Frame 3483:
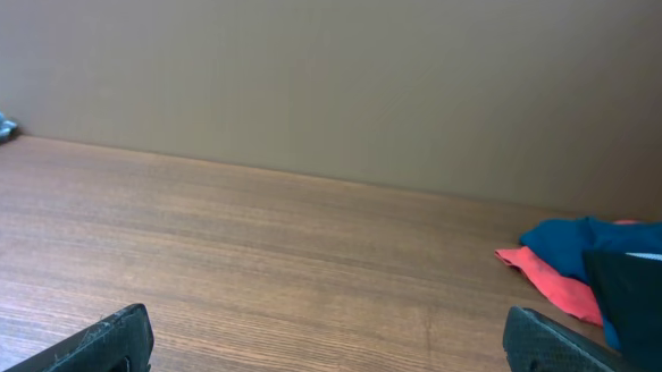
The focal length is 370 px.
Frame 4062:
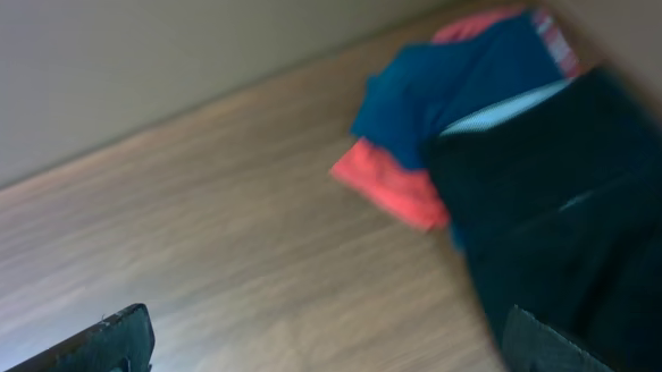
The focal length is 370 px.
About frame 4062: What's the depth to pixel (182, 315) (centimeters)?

Seen from the camera, pixel (182, 315) lies at a depth of 35.3 centimeters.

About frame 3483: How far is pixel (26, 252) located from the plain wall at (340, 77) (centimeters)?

A straight line from pixel (26, 252) to the plain wall at (340, 77) would be 43.9 centimeters long.

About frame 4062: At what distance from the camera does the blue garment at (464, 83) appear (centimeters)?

The blue garment at (464, 83) has a depth from the camera of 37.5 centimeters.

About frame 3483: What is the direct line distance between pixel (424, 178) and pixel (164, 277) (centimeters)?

The actual distance between pixel (424, 178) and pixel (164, 277) is close to 41.4 centimeters.

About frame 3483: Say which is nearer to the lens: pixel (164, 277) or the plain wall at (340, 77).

The nearer to the camera, of pixel (164, 277) and the plain wall at (340, 77), is pixel (164, 277).

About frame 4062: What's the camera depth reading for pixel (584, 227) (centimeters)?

Pixel (584, 227) has a depth from the camera of 31.1 centimeters.

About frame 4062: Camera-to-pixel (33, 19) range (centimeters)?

Pixel (33, 19) is at a depth of 30.4 centimeters.

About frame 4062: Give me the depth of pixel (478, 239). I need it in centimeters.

From the lens, pixel (478, 239) is about 32.7 centimeters away.

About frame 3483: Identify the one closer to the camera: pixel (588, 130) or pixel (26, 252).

Of pixel (588, 130) and pixel (26, 252), nearest the camera position is pixel (26, 252).

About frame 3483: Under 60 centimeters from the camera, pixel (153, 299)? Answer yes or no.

yes

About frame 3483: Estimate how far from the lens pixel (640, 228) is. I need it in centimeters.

The range from the camera to pixel (640, 228) is 44.3 centimeters.

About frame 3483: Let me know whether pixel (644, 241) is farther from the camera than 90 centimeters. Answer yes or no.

no

